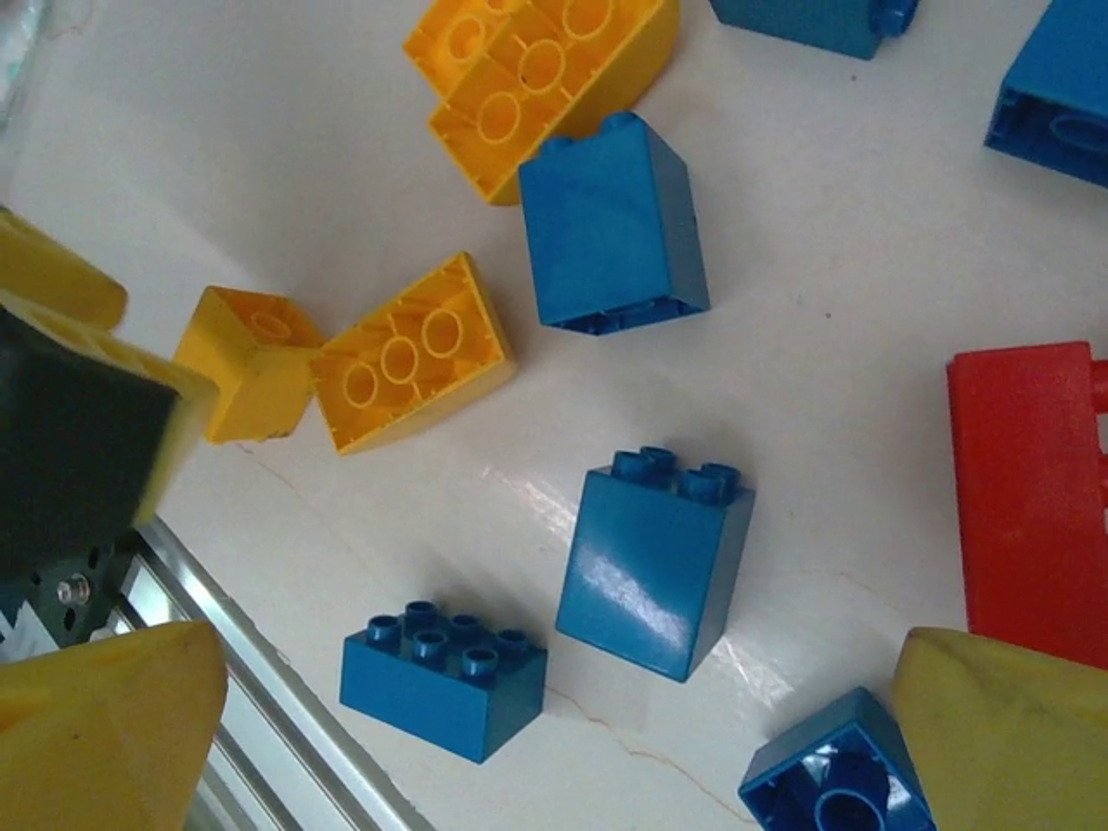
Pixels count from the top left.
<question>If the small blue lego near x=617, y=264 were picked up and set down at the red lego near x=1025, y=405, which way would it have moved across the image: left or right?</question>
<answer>right</answer>
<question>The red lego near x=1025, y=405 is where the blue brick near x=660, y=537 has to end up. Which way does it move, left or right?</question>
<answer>right</answer>
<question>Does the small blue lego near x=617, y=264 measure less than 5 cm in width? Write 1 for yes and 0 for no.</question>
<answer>1</answer>
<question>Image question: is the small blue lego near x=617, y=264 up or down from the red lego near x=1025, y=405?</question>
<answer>up</answer>
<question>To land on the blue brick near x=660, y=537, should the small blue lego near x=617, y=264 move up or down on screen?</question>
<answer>down</answer>
